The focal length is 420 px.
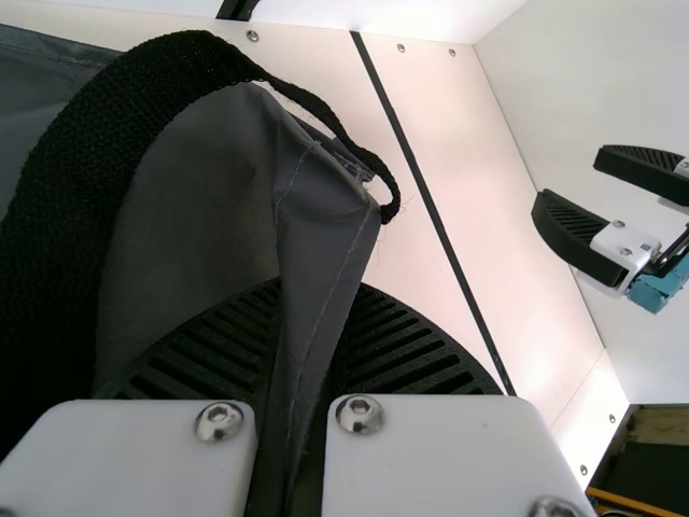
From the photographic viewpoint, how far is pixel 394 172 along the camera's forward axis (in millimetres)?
522

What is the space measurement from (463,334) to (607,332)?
37.3 cm

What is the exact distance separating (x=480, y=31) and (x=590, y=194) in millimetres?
328

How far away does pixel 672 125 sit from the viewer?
0.574 meters

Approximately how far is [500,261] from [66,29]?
562 millimetres

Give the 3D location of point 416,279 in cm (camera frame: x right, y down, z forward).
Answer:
(8.4, 3.2, 49.5)

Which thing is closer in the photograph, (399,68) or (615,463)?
(399,68)

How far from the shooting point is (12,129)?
25.6cm

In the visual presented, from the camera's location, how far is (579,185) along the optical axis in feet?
2.251

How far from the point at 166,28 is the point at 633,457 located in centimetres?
235.9

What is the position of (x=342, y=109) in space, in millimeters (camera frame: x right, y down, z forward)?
(-2, -168, 496)

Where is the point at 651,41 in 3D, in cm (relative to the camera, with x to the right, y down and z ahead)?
(41.8, -28.6, 56.7)

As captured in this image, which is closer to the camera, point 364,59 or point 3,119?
point 3,119

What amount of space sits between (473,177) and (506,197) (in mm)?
82

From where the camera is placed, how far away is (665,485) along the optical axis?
1.664 meters

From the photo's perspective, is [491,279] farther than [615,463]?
No

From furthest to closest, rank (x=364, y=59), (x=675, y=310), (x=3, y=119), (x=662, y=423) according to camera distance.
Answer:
(x=662, y=423), (x=675, y=310), (x=364, y=59), (x=3, y=119)

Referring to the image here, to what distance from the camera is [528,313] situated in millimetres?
619

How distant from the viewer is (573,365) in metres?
0.657

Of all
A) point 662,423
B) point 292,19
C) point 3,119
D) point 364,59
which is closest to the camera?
point 3,119

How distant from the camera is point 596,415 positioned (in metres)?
0.661

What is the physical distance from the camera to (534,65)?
2.236 ft

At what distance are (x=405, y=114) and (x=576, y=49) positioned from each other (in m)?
0.306
